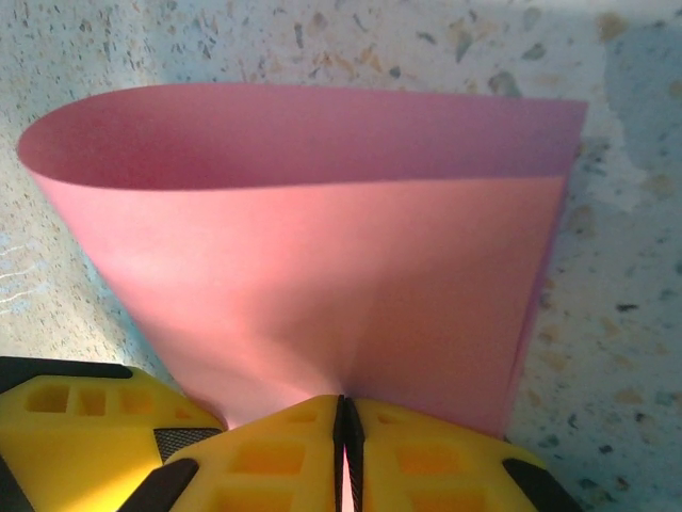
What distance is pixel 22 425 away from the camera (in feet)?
0.356

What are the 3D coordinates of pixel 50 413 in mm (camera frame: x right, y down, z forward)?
(-81, 42, 114)

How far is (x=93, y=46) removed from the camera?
4.25 inches

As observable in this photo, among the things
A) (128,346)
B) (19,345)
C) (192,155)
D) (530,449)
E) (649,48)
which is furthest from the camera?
(19,345)

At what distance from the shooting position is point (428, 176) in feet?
0.202

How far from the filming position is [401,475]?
59mm

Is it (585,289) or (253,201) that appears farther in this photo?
(253,201)

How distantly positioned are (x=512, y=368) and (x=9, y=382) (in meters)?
0.133

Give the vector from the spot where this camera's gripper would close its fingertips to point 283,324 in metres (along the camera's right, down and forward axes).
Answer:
(-0.014, -0.020, 0.000)

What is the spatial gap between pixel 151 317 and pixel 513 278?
11.1cm

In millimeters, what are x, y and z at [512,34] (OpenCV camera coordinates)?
(20, -27, 50)

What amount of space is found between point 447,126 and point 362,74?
16 millimetres

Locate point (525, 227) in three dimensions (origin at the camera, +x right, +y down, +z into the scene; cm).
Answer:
(2.5, -0.4, 5.6)

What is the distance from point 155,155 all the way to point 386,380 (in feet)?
0.245

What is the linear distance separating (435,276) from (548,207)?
0.020 meters

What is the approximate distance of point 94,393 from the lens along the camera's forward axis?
127 millimetres

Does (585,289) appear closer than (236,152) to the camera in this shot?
Yes

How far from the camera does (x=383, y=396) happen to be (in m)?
0.085

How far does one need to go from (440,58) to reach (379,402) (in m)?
0.062

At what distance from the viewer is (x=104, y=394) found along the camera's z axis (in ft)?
0.418

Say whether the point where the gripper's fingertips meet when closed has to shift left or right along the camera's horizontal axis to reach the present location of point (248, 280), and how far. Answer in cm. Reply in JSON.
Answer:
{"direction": "left", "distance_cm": 2.2}

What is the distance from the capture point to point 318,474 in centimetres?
5.9

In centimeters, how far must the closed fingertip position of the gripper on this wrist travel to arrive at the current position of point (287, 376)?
1.8

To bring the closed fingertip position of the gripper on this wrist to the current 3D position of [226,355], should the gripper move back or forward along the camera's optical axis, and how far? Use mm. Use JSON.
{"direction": "forward", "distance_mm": 21}

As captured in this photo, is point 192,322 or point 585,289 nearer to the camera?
point 585,289

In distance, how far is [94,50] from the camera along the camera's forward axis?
0.355 feet

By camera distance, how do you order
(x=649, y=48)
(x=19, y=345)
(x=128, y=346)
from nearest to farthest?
(x=649, y=48) < (x=128, y=346) < (x=19, y=345)
